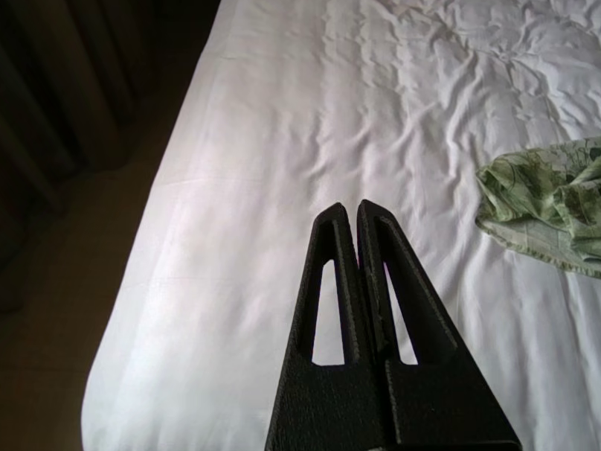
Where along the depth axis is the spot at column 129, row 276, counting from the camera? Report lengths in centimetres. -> 59.6 cm, roughly.
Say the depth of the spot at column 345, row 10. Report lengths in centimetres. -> I'd say 94.5 cm.
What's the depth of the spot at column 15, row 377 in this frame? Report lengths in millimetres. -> 1146 mm, roughly.
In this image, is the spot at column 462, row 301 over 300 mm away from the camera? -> yes
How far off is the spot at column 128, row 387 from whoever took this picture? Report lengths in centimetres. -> 52.0 cm or so.
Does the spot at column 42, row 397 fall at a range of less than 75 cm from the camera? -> no
